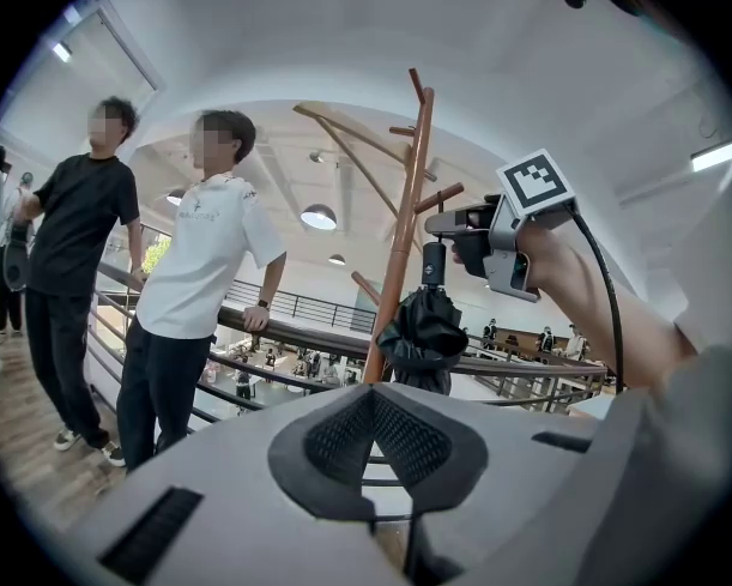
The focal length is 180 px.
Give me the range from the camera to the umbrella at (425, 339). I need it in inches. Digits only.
9.6
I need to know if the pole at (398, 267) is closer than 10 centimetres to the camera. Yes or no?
No.
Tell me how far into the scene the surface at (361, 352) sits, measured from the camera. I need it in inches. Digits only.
28.6
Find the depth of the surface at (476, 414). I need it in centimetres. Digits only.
6.3
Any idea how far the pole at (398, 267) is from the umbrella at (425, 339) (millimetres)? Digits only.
123
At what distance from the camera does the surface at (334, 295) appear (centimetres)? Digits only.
616.6
